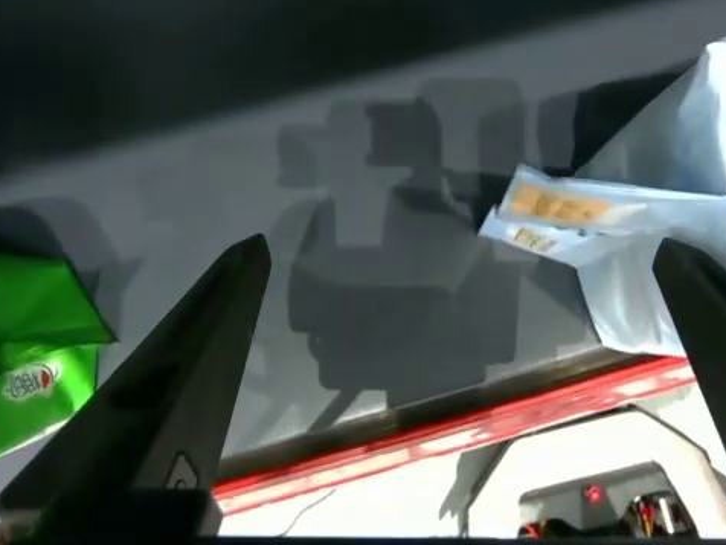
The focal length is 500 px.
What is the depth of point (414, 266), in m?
0.214
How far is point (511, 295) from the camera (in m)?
0.211
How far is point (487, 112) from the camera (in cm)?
22.1
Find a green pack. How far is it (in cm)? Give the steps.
Position in the image: (23, 328)
Endpoints: (26, 258), (26, 441)
Size in pixels = 441 - 258 = 183 px
Physical size: about 6.5 cm
Depth = focal length * physical size / size in pixels = 500 * 6.5 / 183 = 17.8 cm
